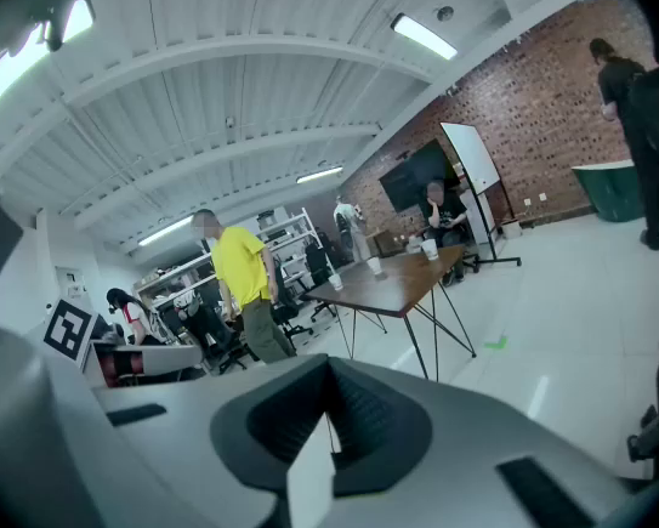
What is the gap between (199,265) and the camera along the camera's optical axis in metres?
3.373

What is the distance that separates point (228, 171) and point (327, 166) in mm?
2614

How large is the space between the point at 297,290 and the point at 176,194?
318.1 centimetres

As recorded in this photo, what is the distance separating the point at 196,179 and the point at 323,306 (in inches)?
116.76

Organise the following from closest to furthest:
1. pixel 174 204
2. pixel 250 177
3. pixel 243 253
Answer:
pixel 243 253
pixel 174 204
pixel 250 177

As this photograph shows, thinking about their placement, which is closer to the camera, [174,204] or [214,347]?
[214,347]

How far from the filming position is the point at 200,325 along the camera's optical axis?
2002mm

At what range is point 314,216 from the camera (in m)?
6.413

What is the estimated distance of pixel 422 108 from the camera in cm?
241.2

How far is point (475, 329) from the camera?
1.143 metres

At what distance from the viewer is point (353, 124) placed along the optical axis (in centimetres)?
305.5

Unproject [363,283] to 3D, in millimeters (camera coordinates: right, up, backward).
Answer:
(199, -114, -1060)

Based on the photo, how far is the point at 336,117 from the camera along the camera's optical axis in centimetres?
261.4

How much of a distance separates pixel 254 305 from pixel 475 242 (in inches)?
131.73

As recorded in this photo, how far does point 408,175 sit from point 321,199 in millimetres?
4229

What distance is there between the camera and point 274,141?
7.732 feet

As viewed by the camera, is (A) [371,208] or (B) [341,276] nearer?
(B) [341,276]

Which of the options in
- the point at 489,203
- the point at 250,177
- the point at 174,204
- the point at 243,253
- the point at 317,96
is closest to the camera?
the point at 243,253

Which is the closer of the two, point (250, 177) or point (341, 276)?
point (341, 276)

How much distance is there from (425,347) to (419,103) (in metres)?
3.737

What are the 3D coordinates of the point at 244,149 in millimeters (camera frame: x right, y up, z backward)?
(-1185, 1596, -2168)

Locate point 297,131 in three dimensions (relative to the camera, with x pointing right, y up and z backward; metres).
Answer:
(-0.501, 2.127, -2.531)

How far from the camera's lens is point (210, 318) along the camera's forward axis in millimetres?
2070
